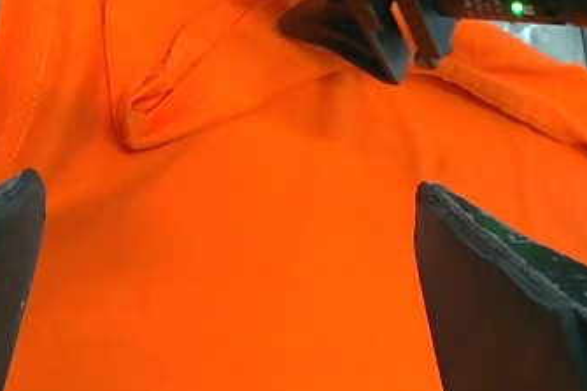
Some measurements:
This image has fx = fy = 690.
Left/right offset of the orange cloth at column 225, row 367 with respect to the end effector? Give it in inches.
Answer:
left: 0.4 inches
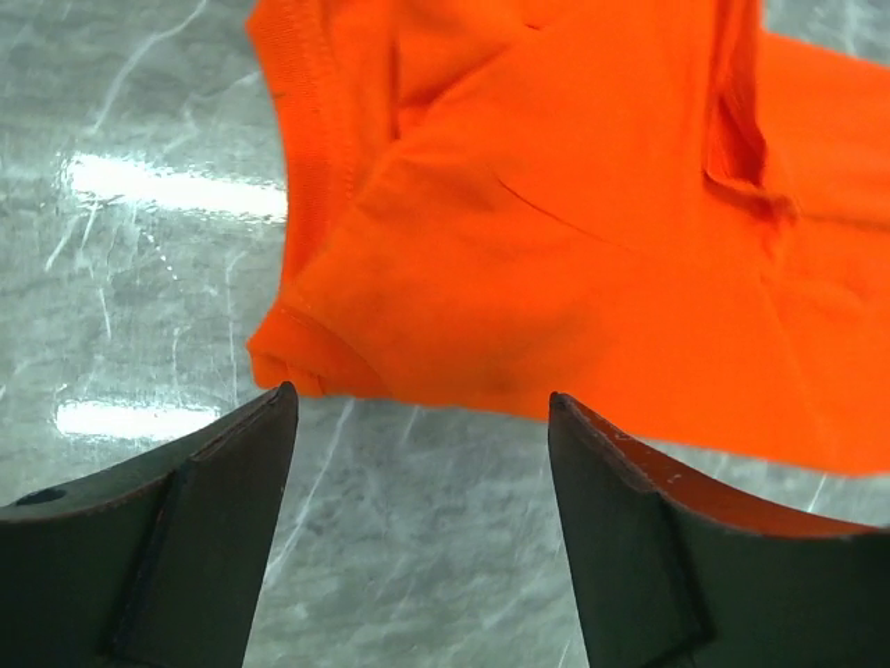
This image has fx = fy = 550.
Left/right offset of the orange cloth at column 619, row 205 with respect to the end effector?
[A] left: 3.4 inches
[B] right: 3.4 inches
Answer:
B
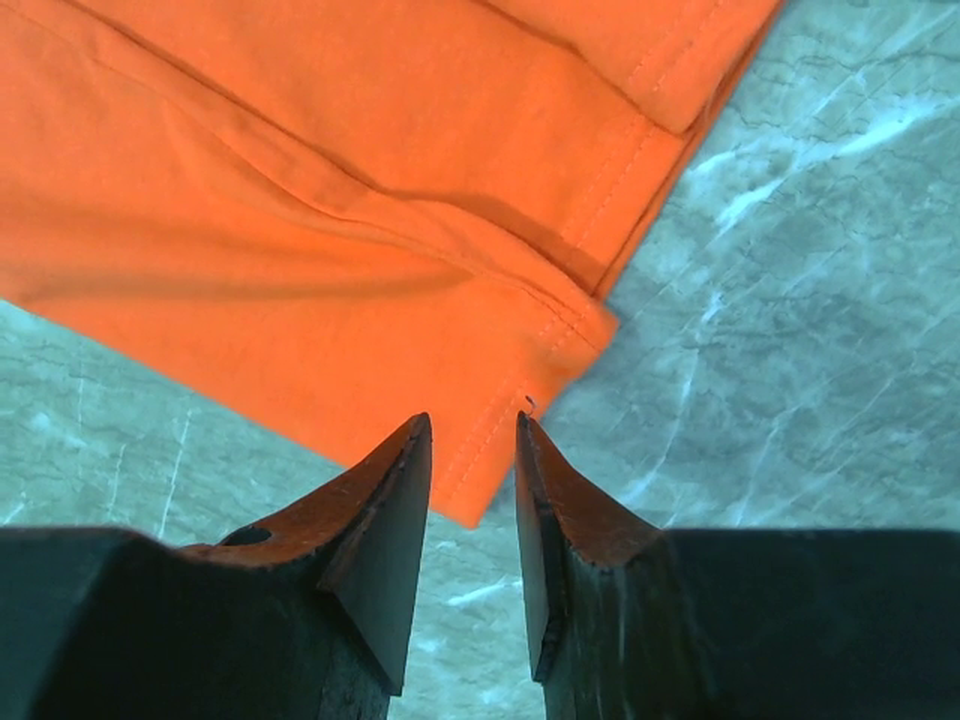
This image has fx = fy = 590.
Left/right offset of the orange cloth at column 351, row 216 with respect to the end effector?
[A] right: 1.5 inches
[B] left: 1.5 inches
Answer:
B
